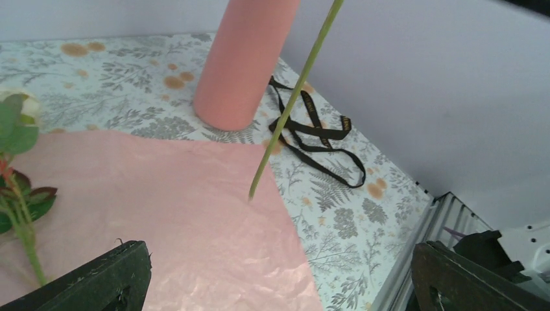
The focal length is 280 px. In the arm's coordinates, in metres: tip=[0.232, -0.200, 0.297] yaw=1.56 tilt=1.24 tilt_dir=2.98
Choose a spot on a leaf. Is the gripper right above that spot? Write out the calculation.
Leaf: pixel (43, 194)
Spot straight below the gripper: below the picture
Error right in the picture ≈ -0.188 m
Error up in the picture ≈ 0.153 m
Picture right, in the arm's axes = (cos(yaw), sin(yaw)) = (cos(1.56), sin(1.56)) = (0.011, 1.000)
Picture up, in the arm's axes = (-sin(yaw), cos(yaw)) = (-1.000, 0.011)
Move = error right · picture right + error up · picture up = -0.188 · (0.011, 1.000) + 0.153 · (-1.000, 0.011) = (-0.155, -0.186) m
Goal = tip + move = (0.232, -0.200) + (-0.155, -0.186) = (0.077, -0.386) m
Distance to move = √((-0.155)² + (-0.186)²) = 0.242 m
Lined up (within 0.02 m)? 0.242 ≥ 0.02, so no
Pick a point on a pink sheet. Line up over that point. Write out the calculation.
Pink sheet: pixel (155, 191)
Spot straight below the gripper: below the picture
Error right in the picture ≈ -0.071 m
Error up in the picture ≈ 0.201 m
Picture right, in the arm's axes = (cos(yaw), sin(yaw)) = (cos(1.56), sin(1.56)) = (0.011, 1.000)
Picture up, in the arm's axes = (-sin(yaw), cos(yaw)) = (-1.000, 0.011)
Move = error right · picture right + error up · picture up = -0.071 · (0.011, 1.000) + 0.201 · (-1.000, 0.011) = (-0.202, -0.069) m
Goal = tip + move = (0.232, -0.200) + (-0.202, -0.069) = (0.030, -0.269) m
Distance to move = √((-0.202)² + (-0.069)²) = 0.213 m
Lined up to begin with (within 0.02 m)? 0.213 ≥ 0.02, so no
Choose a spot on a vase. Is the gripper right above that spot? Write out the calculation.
Vase: pixel (257, 21)
Spot straight below the gripper: below the picture
Error right in the picture ≈ -0.006 m
Error up in the picture ≈ 0.366 m
Picture right, in the arm's axes = (cos(yaw), sin(yaw)) = (cos(1.56), sin(1.56)) = (0.011, 1.000)
Picture up, in the arm's axes = (-sin(yaw), cos(yaw)) = (-1.000, 0.011)
Move = error right · picture right + error up · picture up = -0.006 · (0.011, 1.000) + 0.366 · (-1.000, 0.011) = (-0.366, -0.002) m
Goal = tip + move = (0.232, -0.200) + (-0.366, -0.002) = (-0.134, -0.202) m
Distance to move = √((-0.366)² + (-0.002)²) = 0.366 m
Lined up (within 0.02 m)? 0.366 ≥ 0.02, so no
